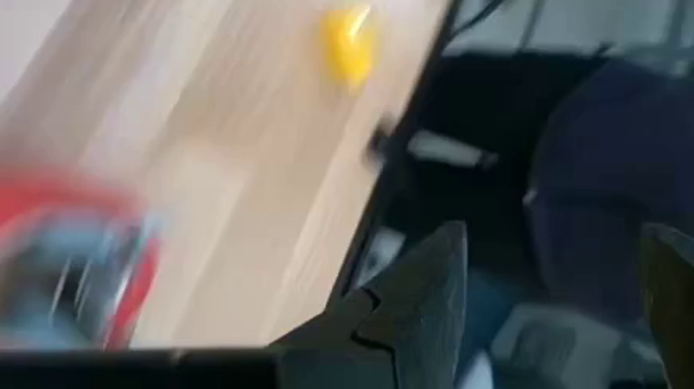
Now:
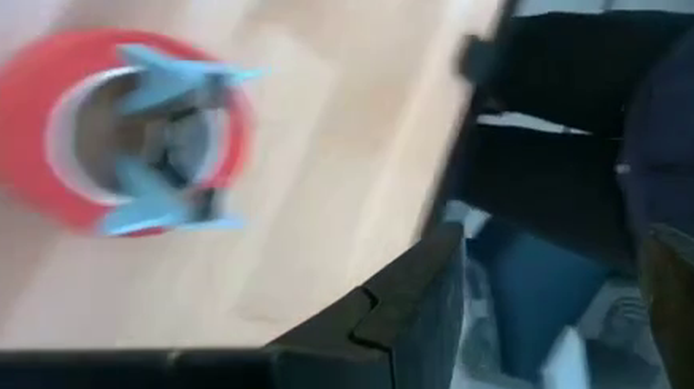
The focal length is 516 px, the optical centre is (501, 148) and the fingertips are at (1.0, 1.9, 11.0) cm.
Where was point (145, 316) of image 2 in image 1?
out of view
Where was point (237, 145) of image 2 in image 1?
[146, 279]
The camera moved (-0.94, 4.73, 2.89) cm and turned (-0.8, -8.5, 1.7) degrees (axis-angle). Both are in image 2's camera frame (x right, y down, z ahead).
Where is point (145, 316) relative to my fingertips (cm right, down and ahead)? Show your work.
Same point in image 1: out of view, so can't triangulate
Depth by eye: about 17.4 cm
Right of the camera: about -12.2 cm
Down from the camera: about 5.7 cm
Offset = (right, down, depth) - fingertips = (-12.2, 5.7, 17.4) - (1.0, 1.9, 11.0) = (-13.2, 3.8, 6.4) cm
Would closing now pinch that exact spot? no
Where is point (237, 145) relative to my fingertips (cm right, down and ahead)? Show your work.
Same point in image 1: (146, 279)
Lens distortion: small
Without the rotation = (146, 279) rotated by (0.8, 8.5, -1.7) degrees = (253, 269)
Disparity in y = 269 - 145 = 124 px
Pixels from centre = 269 - 148 = 121 px
Depth = (focal length * move down - pixels from centre * move ahead) / disparity = (516 * 4.73 - 121 * 2.89) / 124 = (2440.68 - 349.69) / 124 = 2090.99 / 124 = 16.9 cm
Right of the camera = (x - centre x) * depth / focal length = (237 - 501) * 16.9 / 516 = -8.6 cm
Down from the camera = (y - centre y) * depth / focal length = (145 - 148) * 16.9 / 516 = -0.1 cm
Offset = (right, down, depth) - fingertips = (-8.6, -0.1, 16.9) - (1.0, 1.9, 11.0) = (-9.6, -2.0, 5.9) cm
Would closing now pinch that exact spot? no
